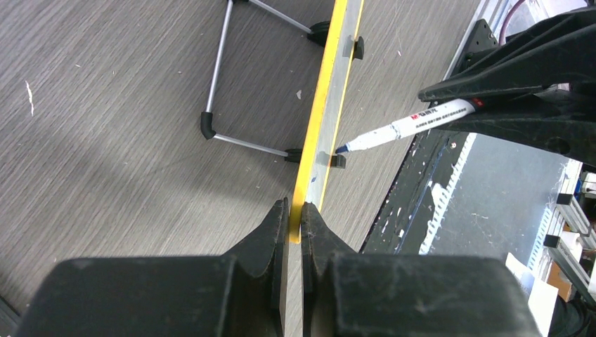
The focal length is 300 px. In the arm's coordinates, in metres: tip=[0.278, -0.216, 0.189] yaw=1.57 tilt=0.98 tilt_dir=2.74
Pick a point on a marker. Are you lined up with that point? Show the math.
Marker: pixel (450, 111)
Where the gripper would land, going straight down: (206, 188)
Gap right in the image ≈ 0.080 m
Gap up in the image ≈ 0.049 m
Image right, in the arm's axes = (cos(yaw), sin(yaw)) = (cos(1.57), sin(1.57)) = (0.001, 1.000)
Image up, in the arm's axes = (-sin(yaw), cos(yaw)) = (-1.000, 0.001)
Move = gap right · image right + gap up · image up = 0.080 · (0.001, 1.000) + 0.049 · (-1.000, 0.001) = (-0.049, 0.080) m
Target = tip + move = (0.278, -0.216) + (-0.049, 0.080) = (0.229, -0.136) m
Distance to move = √((-0.049)² + 0.080²) = 0.094 m
Lined up (within 0.02 m)? 0.094 ≥ 0.02, so no
